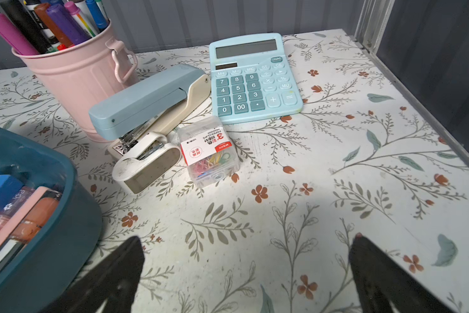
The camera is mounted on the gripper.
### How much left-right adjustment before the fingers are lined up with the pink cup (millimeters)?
175 mm to the left

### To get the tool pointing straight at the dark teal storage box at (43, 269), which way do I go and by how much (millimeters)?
140 mm to the left and 55 mm down

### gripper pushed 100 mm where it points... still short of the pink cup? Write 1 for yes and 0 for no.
1

